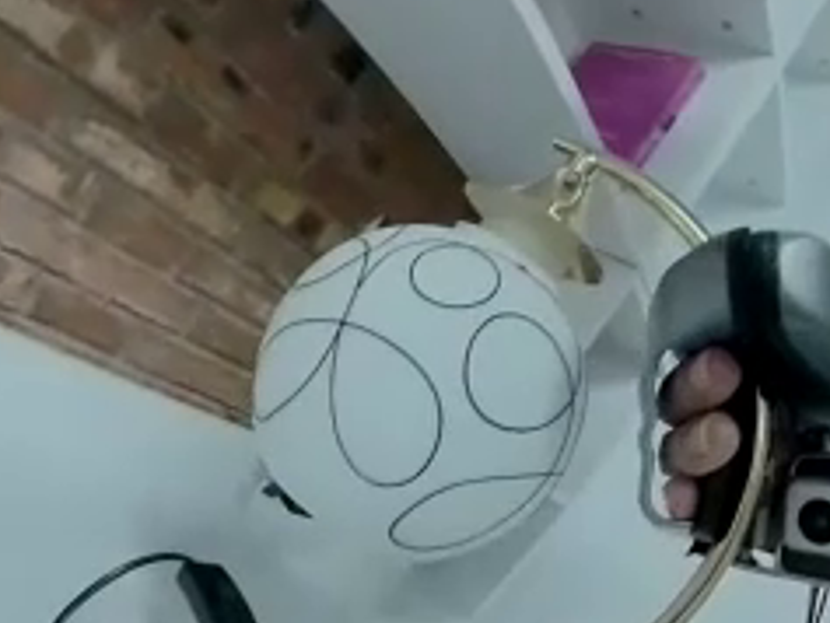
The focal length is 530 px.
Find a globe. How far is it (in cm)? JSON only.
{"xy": [422, 390], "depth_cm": 16.4}
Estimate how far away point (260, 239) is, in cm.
61.8
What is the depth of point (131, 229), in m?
0.523
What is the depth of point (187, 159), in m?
0.517
